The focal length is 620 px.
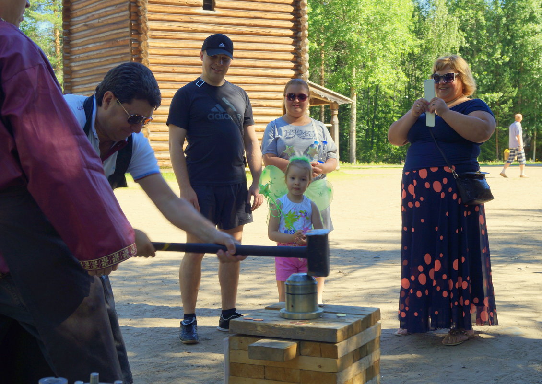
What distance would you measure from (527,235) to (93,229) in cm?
827

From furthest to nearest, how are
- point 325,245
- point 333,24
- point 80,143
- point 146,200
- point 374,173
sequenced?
1. point 333,24
2. point 374,173
3. point 146,200
4. point 325,245
5. point 80,143

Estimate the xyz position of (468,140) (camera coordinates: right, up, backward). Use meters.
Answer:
(1.31, 0.34, -4.11)

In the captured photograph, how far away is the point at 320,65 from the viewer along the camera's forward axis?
133 feet

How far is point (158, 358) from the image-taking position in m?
3.97

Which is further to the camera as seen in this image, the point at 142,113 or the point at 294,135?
the point at 294,135

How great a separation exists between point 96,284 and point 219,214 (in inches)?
103

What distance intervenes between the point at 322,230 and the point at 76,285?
792mm

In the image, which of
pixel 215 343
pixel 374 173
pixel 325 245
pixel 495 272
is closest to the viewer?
pixel 325 245

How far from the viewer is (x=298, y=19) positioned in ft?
60.2

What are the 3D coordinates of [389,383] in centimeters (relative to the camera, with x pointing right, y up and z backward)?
(67, -109, -350)

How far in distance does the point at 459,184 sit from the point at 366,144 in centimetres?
4303

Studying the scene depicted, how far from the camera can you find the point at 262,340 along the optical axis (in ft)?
7.93

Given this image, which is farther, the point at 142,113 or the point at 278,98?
the point at 278,98

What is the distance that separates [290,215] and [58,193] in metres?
2.87

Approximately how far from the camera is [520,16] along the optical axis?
144ft

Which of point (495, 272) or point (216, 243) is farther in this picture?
point (495, 272)

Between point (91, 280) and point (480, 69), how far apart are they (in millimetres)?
45752

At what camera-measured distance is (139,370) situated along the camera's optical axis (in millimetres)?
3758

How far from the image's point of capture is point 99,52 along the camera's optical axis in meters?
18.0

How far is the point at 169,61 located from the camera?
1691 centimetres

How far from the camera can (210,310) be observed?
16.9 feet

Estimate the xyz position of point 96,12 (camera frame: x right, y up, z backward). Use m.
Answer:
(-5.08, 5.24, -18.02)
